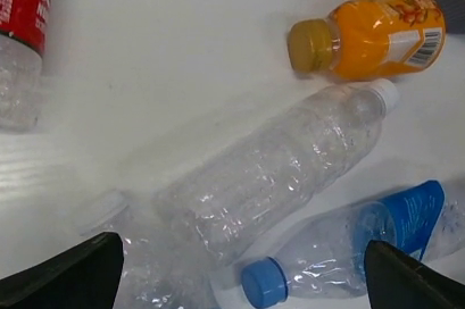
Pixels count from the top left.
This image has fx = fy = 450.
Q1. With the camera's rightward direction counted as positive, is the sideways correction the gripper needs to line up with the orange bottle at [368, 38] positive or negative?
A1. positive

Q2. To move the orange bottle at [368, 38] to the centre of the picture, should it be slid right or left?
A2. left

